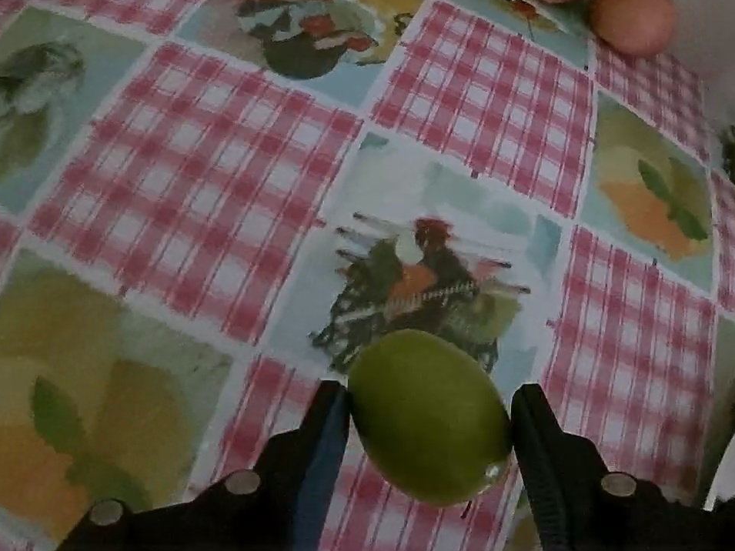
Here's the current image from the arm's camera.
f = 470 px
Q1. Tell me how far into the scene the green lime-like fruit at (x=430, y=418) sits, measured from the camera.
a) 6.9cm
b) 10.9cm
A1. b) 10.9cm

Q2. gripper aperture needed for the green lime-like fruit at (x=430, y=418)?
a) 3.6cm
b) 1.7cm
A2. a) 3.6cm

